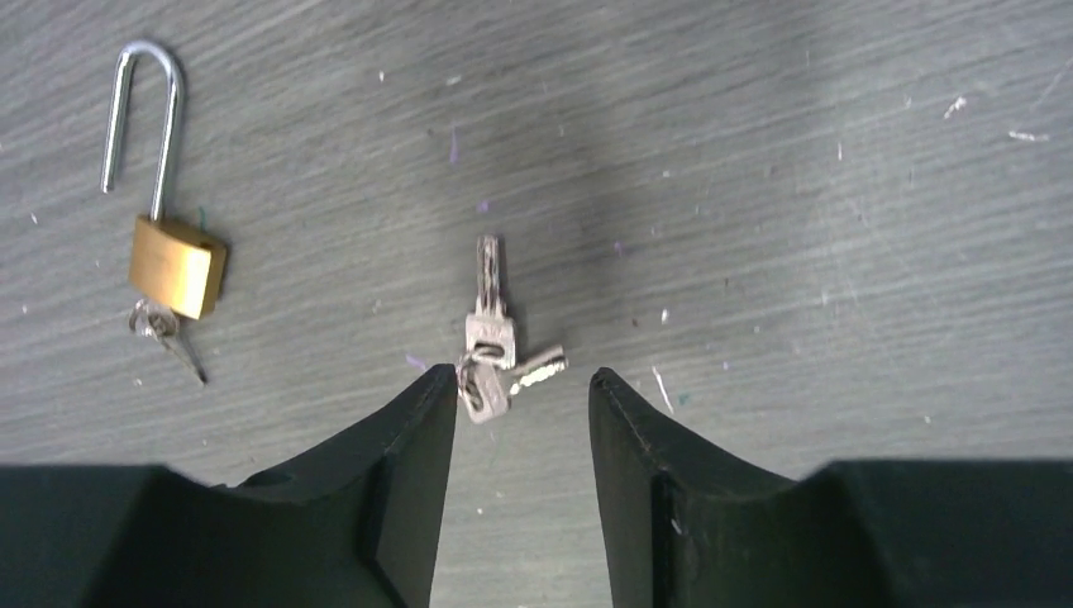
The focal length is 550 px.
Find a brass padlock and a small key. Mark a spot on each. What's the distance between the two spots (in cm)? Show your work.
Brass padlock: pixel (176, 256), depth ≈ 17.8 cm
Small key: pixel (490, 326), depth ≈ 17.2 cm
Difference across the image ≈ 10.6 cm
Depth difference = 17.8 − 17.2 = 0.6 cm
Straight-line distance = √(difference across the image² + depth difference²) = √(10.6² + 0.6²) = 10.6 cm
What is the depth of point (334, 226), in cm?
17.6
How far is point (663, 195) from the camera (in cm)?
15.1
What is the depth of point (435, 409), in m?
0.111
